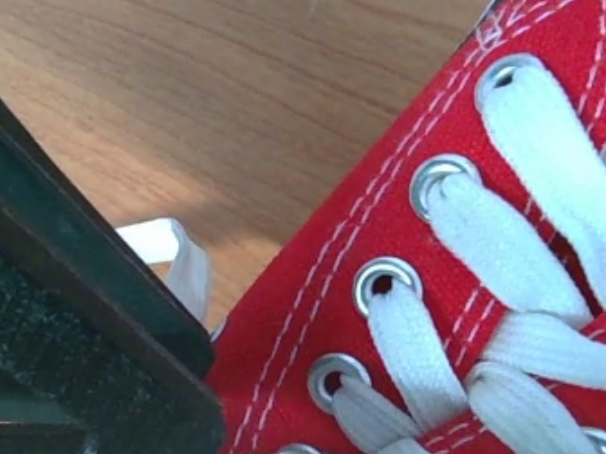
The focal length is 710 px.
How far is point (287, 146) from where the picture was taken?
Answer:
0.162 m
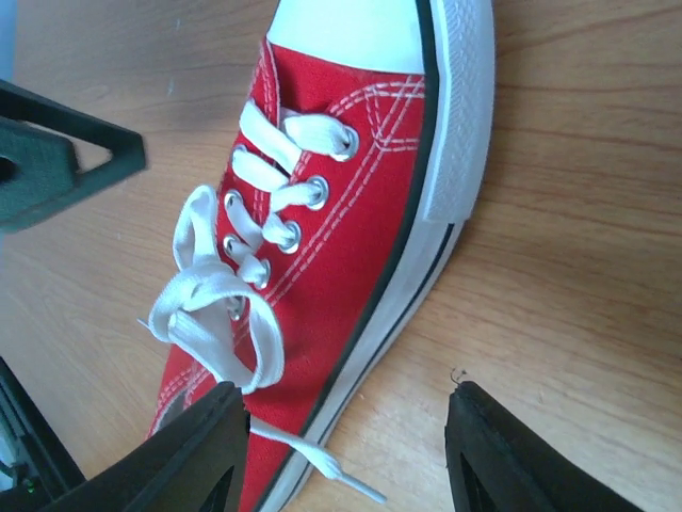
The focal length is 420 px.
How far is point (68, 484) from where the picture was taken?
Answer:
0.388 m
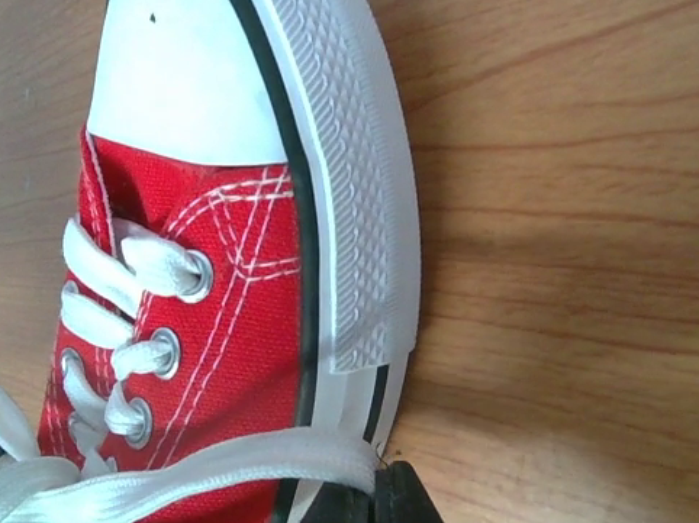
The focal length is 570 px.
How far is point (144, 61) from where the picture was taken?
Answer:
0.112 m
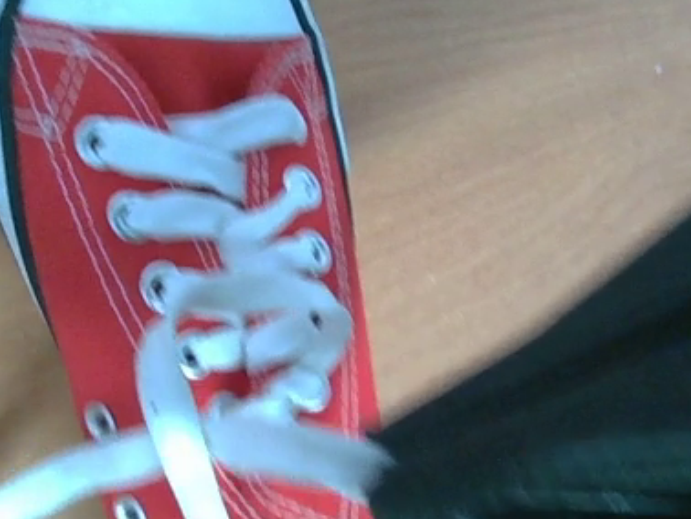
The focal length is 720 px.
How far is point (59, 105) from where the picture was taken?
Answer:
0.149 m
